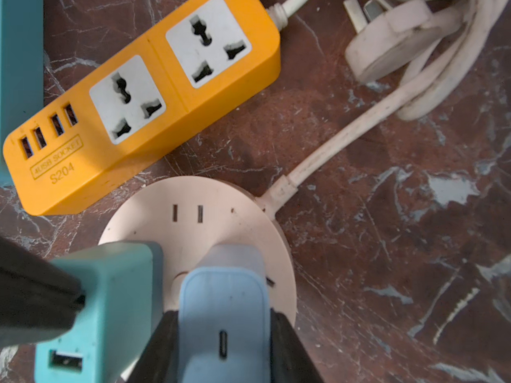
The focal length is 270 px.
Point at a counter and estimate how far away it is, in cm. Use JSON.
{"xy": [432, 237], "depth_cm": 13.6}
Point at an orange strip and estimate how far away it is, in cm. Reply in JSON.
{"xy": [145, 98], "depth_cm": 14.0}
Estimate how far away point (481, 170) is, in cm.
13.4
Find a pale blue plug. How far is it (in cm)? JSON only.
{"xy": [221, 292], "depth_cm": 8.3}
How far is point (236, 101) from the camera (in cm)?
15.3
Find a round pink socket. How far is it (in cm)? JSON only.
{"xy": [221, 212], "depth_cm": 12.9}
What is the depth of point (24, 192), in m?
0.149
